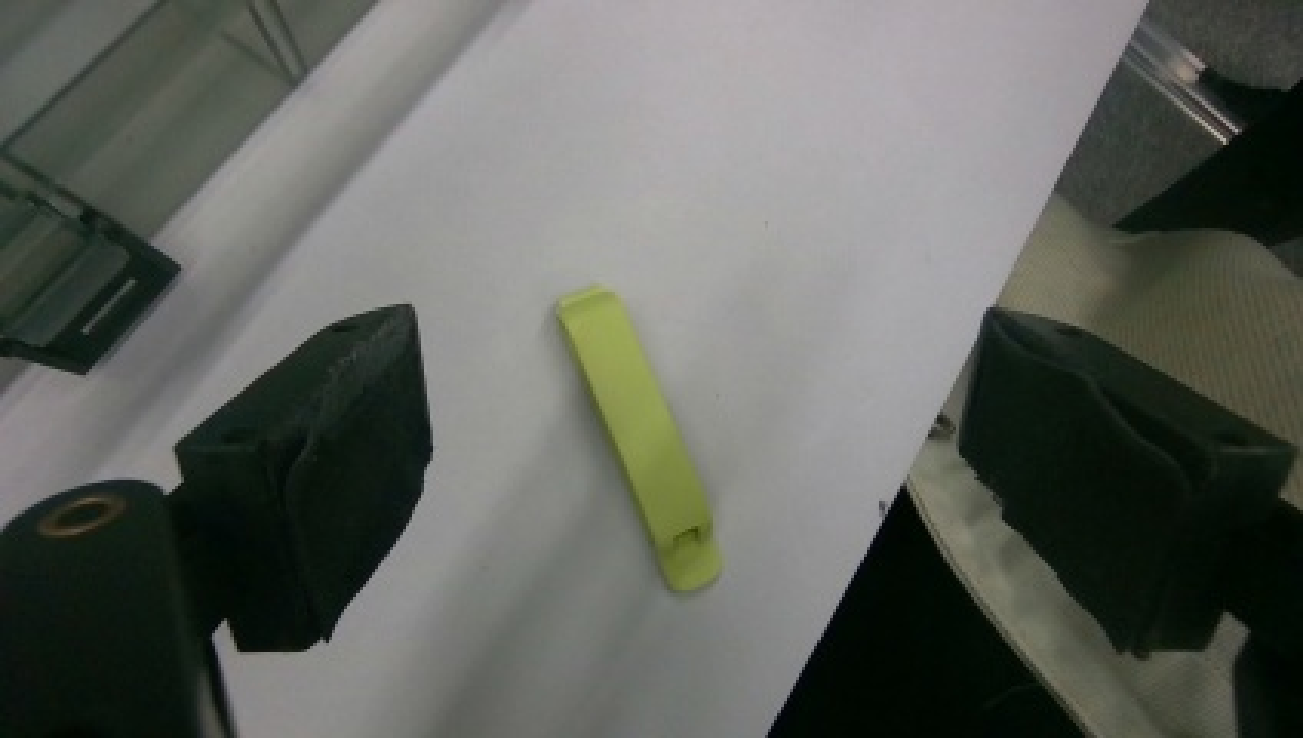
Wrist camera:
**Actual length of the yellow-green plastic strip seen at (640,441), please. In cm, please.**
6.9 cm

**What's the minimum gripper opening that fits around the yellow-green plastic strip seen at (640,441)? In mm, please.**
14 mm

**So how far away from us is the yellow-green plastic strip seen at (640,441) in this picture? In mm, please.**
138 mm

